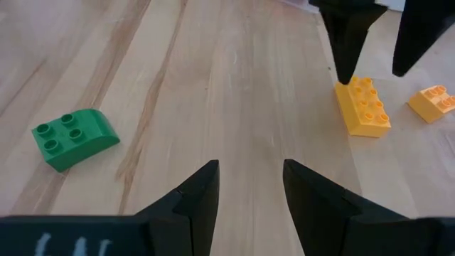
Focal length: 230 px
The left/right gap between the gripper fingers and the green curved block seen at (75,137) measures 0.11 m to the left.
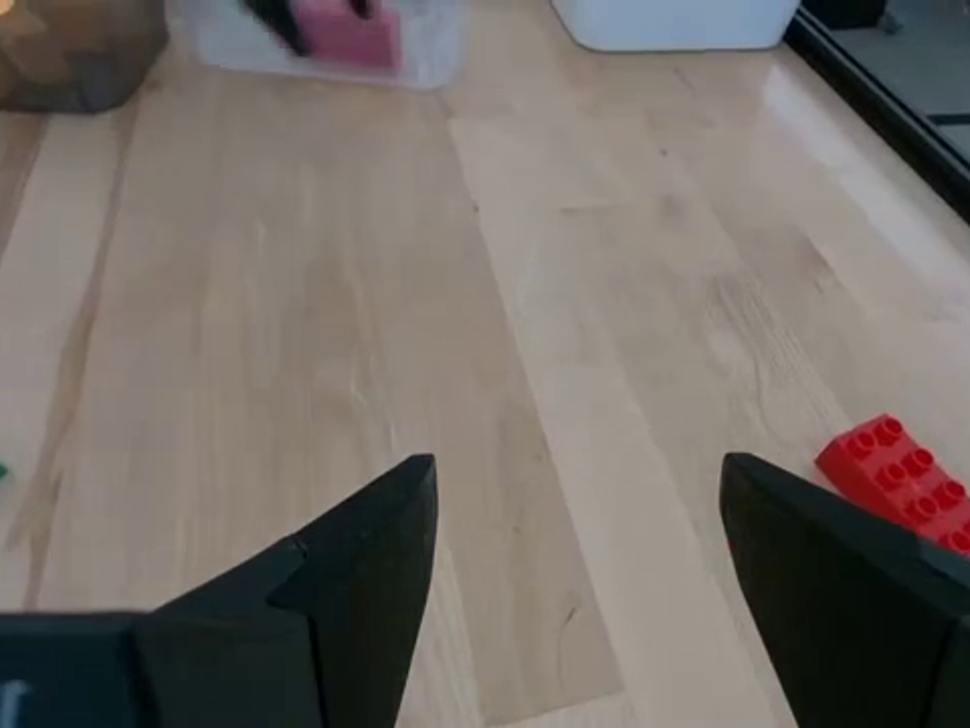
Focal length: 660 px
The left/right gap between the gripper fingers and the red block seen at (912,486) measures 0.14 m to the right.
